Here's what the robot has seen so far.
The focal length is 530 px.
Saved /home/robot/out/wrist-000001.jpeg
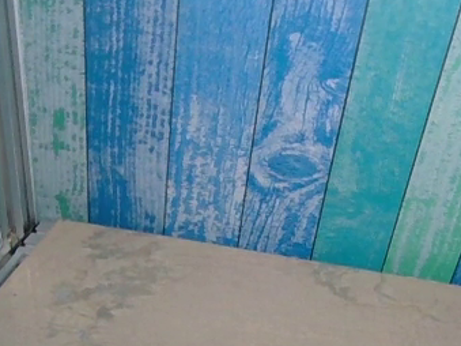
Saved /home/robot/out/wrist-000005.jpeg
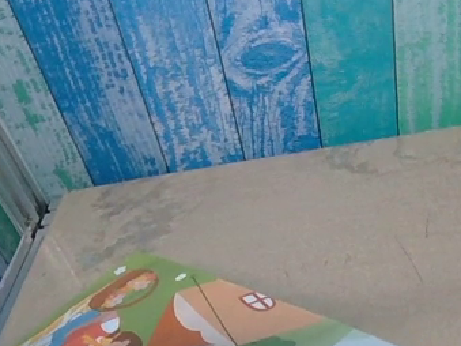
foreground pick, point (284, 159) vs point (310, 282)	point (310, 282)
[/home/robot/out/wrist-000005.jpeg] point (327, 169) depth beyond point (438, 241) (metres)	0.133
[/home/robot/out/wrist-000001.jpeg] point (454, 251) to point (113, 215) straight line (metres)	0.434
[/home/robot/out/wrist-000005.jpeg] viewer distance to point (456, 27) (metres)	0.567
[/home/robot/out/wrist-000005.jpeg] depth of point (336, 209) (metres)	0.527
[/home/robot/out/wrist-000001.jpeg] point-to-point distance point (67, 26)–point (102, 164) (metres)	0.155
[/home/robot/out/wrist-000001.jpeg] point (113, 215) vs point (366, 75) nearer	point (366, 75)
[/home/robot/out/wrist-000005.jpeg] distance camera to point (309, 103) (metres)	0.621
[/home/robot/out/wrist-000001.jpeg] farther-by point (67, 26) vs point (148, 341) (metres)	0.098
